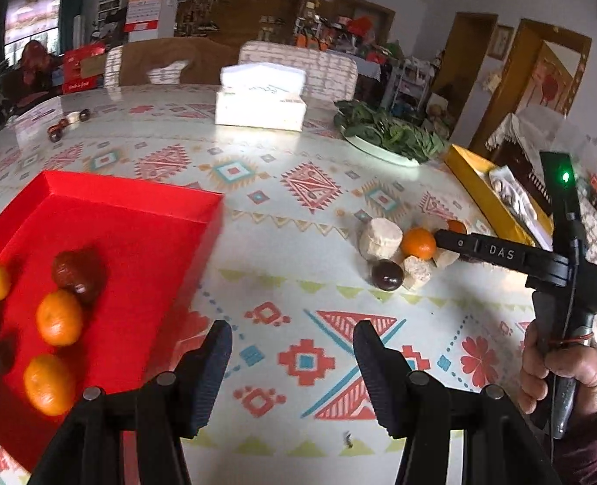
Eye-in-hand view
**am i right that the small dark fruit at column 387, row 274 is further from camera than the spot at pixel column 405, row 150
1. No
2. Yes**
1.

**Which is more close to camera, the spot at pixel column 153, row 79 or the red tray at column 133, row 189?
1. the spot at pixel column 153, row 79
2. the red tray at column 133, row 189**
2.

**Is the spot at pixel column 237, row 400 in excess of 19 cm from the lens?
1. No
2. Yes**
1.

